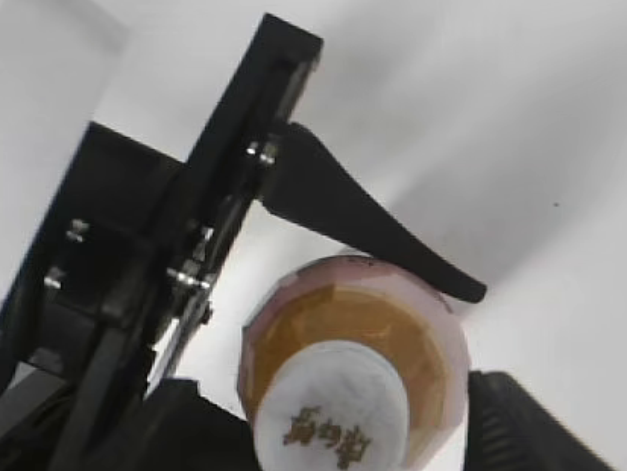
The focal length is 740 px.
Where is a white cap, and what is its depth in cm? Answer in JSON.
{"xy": [331, 417], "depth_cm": 14.1}
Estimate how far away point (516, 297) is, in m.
0.357
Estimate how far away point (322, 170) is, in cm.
20.0
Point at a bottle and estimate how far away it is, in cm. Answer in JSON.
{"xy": [356, 353], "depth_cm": 15.0}
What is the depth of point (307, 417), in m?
0.142
